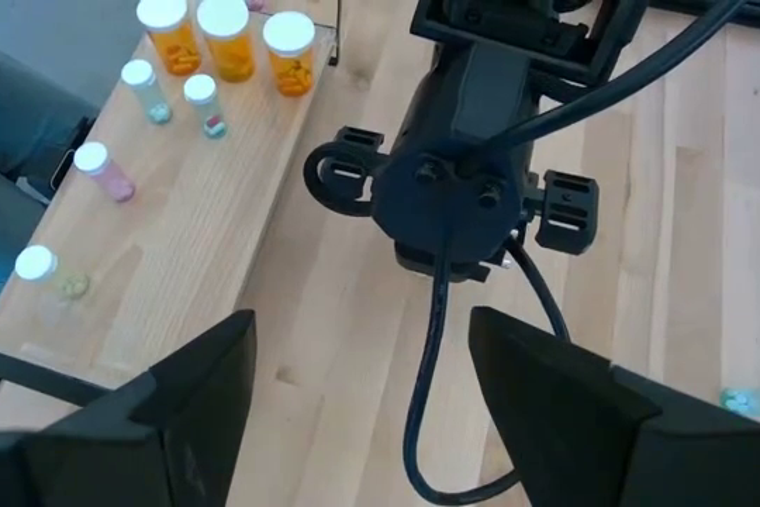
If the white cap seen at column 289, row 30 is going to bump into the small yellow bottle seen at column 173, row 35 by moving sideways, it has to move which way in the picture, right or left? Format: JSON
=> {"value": "left"}
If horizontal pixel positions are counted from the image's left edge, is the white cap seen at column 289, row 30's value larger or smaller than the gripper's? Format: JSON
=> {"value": "smaller"}
